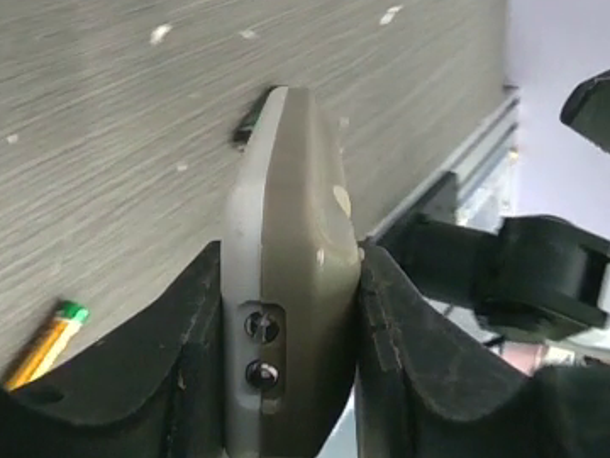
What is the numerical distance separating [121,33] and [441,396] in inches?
9.76

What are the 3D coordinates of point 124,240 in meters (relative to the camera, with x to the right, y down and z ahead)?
(-0.077, 0.004, 0.314)

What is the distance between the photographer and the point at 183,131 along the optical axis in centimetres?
33.2

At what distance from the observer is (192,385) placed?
8.9 cm

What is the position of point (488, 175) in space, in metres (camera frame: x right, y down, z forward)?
(0.194, -0.057, 0.771)

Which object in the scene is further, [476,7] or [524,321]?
[476,7]

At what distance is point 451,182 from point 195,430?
0.582 m

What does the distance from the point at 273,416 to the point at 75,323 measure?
0.640ft

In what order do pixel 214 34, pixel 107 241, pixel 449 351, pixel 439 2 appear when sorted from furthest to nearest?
pixel 439 2 > pixel 214 34 > pixel 107 241 > pixel 449 351

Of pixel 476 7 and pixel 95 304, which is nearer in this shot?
pixel 95 304

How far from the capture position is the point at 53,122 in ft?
0.874

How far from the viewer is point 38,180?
0.266 m

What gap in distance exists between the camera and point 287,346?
0.111m

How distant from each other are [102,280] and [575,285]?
0.337 meters

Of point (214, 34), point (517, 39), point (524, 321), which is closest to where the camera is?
point (214, 34)

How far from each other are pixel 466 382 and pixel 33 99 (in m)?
0.220

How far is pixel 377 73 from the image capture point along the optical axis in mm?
494

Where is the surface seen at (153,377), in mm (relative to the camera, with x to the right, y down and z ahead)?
(-16, 16, 80)

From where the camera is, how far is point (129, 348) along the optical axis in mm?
90

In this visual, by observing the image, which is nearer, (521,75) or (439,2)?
(439,2)

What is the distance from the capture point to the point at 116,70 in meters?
0.288

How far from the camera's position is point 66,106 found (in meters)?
0.271

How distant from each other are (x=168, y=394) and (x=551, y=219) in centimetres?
49.2
